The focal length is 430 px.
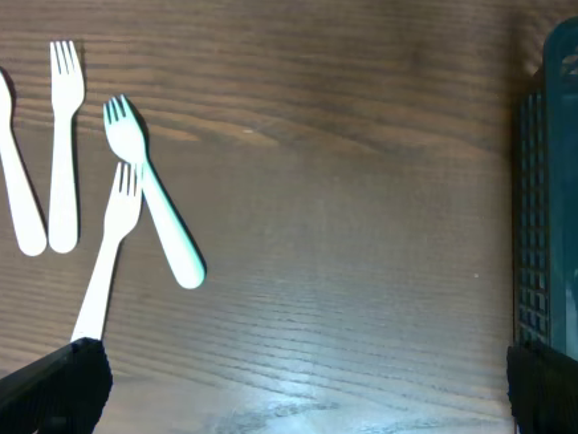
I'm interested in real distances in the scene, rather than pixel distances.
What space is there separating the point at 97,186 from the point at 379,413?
27.1cm

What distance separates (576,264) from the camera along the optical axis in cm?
28.6

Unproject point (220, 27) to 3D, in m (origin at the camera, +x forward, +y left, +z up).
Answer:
(0.332, 0.053, 0.147)

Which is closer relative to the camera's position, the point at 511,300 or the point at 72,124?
the point at 511,300

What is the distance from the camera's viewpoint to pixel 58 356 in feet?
0.275

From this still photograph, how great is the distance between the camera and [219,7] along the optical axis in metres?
0.333

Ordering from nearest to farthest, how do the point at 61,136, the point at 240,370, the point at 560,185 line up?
the point at 560,185 → the point at 240,370 → the point at 61,136

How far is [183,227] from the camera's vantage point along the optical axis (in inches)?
12.94

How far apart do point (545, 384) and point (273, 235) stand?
0.249 metres

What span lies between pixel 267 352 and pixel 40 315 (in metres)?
0.181

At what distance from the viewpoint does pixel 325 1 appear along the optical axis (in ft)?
1.057

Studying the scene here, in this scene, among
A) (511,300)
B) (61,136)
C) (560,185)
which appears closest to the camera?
(560,185)

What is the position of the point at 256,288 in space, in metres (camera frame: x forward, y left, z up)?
(0.319, 0.024, -0.053)

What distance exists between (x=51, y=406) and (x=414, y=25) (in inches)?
12.66

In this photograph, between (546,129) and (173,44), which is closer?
(546,129)

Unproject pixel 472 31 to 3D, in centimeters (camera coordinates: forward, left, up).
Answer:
(30.6, -13.4, 13.5)

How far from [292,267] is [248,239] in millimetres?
39

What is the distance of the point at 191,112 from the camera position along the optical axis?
1.089 ft

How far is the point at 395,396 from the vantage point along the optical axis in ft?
0.992

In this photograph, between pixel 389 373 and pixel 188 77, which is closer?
pixel 389 373

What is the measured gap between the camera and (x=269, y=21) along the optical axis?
1.073 ft

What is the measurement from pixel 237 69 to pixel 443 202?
0.183 meters

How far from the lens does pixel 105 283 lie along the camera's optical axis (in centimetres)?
33.4
